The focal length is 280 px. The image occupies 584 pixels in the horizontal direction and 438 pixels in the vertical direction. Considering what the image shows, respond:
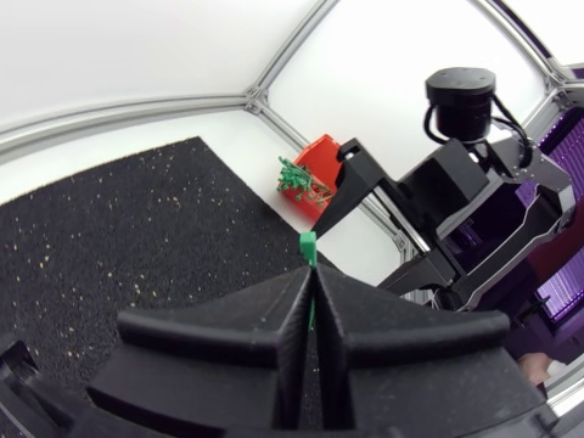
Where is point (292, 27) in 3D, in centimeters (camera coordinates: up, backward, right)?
(57.3, -68.7, -0.8)

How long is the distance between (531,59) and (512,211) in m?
1.39

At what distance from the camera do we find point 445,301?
45.1cm

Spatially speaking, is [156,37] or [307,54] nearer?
[156,37]

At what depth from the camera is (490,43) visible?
1.721ft

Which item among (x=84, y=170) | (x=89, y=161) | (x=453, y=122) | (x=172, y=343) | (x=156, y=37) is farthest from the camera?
(x=156, y=37)

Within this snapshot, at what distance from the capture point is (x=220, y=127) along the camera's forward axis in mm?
663

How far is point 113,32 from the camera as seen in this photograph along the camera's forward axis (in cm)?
28.9

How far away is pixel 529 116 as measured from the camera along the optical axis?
555mm

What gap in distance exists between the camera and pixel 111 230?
0.30m

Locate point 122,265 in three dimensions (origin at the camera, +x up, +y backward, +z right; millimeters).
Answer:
(-59, -281, -202)

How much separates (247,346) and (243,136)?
0.71 metres

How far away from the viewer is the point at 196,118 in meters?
0.62

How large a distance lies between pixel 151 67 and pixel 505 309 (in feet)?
5.02

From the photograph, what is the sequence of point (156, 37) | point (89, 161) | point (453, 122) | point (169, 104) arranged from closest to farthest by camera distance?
point (453, 122) → point (89, 161) → point (156, 37) → point (169, 104)

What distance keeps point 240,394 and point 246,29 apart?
0.72 metres

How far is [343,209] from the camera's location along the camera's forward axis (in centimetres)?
21.1

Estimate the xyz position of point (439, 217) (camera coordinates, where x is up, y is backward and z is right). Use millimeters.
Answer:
(0, -194, 115)

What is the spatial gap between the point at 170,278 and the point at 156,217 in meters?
0.10

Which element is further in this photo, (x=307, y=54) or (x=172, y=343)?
(x=307, y=54)

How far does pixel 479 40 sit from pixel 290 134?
2.216 feet

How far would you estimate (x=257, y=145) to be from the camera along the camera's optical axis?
2.359ft

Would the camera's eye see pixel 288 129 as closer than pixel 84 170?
No
